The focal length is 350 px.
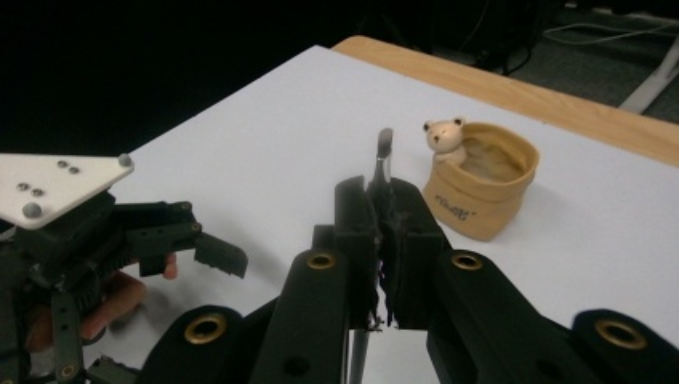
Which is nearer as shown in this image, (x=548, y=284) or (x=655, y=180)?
(x=548, y=284)

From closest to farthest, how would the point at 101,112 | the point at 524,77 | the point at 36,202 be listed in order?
1. the point at 36,202
2. the point at 101,112
3. the point at 524,77

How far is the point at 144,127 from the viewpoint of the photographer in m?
1.012

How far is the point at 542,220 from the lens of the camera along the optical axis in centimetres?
31.3

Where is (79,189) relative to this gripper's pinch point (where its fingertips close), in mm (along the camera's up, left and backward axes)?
(10, 147, -71)

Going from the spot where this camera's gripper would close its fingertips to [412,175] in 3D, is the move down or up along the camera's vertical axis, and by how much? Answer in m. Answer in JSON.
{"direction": "up", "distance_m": 0.027}

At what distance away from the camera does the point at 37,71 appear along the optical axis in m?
0.759

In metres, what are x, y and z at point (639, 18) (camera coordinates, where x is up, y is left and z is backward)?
(0.836, -1.444, -1.656)

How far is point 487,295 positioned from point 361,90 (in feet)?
1.538

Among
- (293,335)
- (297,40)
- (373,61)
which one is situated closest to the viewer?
(293,335)

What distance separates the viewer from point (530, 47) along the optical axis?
62.71 inches

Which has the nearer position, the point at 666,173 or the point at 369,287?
the point at 369,287

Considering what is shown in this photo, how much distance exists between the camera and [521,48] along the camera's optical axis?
1633mm

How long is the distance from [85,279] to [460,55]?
177.9 centimetres

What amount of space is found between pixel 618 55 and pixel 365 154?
1.697 metres

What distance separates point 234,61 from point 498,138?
3.550 feet

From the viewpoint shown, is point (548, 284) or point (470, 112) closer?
point (548, 284)

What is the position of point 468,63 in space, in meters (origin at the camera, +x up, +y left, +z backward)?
(0.604, -0.607, -1.610)

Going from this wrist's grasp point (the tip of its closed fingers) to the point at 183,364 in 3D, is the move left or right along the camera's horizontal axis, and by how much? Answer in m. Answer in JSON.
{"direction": "left", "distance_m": 0.031}

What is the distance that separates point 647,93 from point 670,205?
132.6cm

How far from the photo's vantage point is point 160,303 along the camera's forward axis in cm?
31.5

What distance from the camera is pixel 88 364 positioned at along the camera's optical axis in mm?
288

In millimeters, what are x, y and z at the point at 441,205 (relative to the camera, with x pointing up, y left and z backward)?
(-11, -91, -307)

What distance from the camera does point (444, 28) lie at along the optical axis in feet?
5.323

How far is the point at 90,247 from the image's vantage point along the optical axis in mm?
209

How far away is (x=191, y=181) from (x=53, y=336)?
0.266 m

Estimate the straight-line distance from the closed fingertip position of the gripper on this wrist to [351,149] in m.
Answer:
0.311
